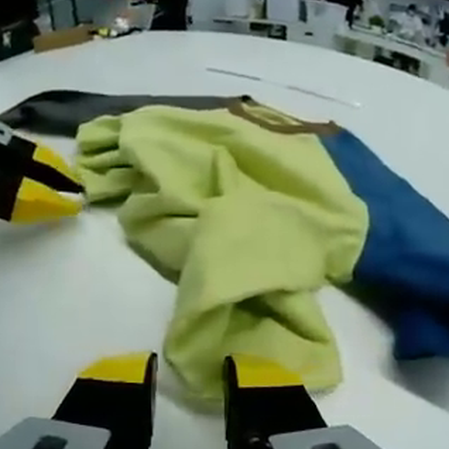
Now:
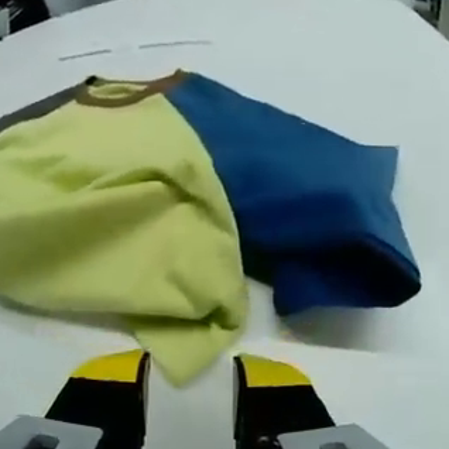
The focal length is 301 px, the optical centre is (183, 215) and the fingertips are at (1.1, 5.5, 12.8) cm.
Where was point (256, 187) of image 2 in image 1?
[398, 240]
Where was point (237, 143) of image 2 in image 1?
[380, 201]
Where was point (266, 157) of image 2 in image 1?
[403, 220]
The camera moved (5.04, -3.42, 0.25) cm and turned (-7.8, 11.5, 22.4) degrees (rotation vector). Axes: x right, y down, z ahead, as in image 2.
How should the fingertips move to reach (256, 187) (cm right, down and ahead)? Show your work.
Same point in image 1: (398, 240)
Lens distortion: too large to triangulate
Depth ≈ 17.1 cm
Right of the camera = (x − centre x) × depth / focal length = (256 − 183) × 17.1 / 301 = 4.1 cm
Down from the camera = (y − centre y) × depth / focal length = (187 − 215) × 17.1 / 301 = -1.6 cm
From the fingertips = (right, down, depth) − fingertips = (4.1, -1.6, 17.1) − (1.1, 5.5, 12.8) = (3.0, -7.1, 4.3) cm
Between the fingers? no
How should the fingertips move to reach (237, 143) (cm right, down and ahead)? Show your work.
Same point in image 1: (380, 201)
Lens distortion: too large to triangulate
Depth ≈ 20.4 cm
Right of the camera ≈ 3.8 cm
Down from the camera ≈ -5.1 cm
From the fingertips = (right, down, depth) − fingertips = (3.8, -5.1, 20.4) − (1.1, 5.5, 12.8) = (2.7, -10.6, 7.6) cm
Between the fingers? no
